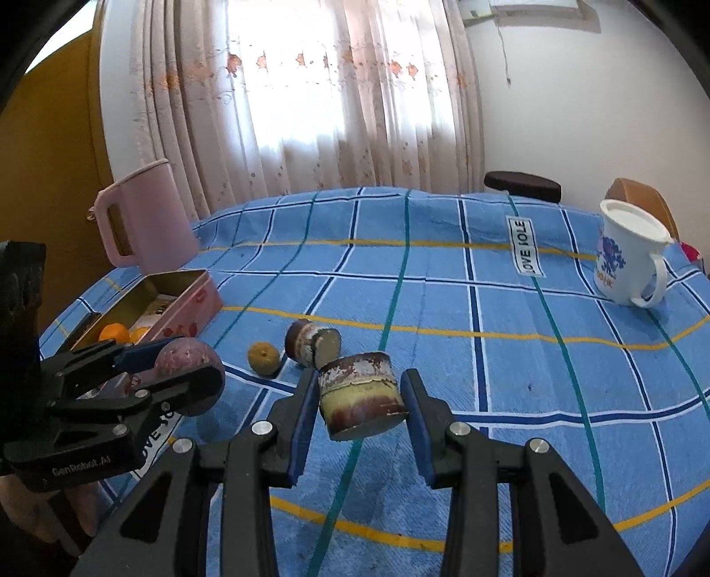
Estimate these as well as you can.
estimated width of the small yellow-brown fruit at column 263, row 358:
3 centimeters
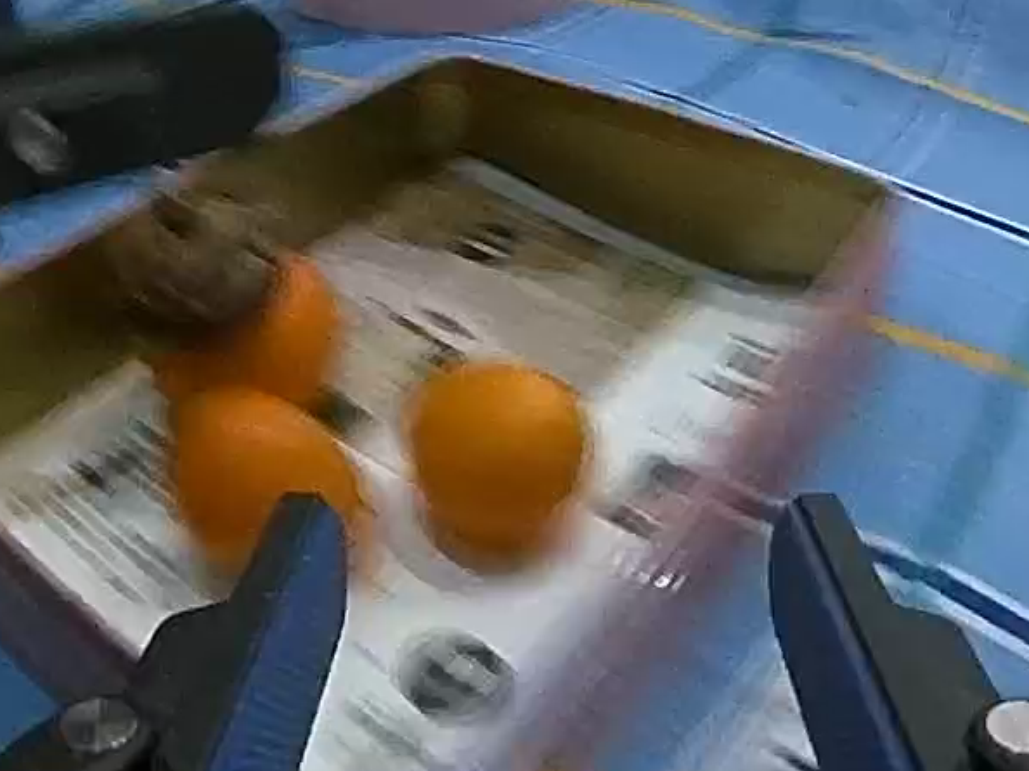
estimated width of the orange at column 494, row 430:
4 centimeters
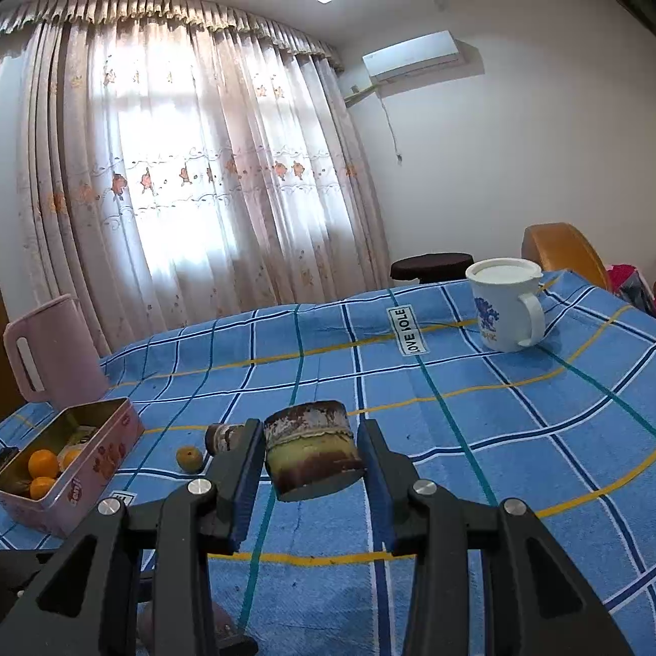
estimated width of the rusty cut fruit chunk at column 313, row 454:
3 centimeters
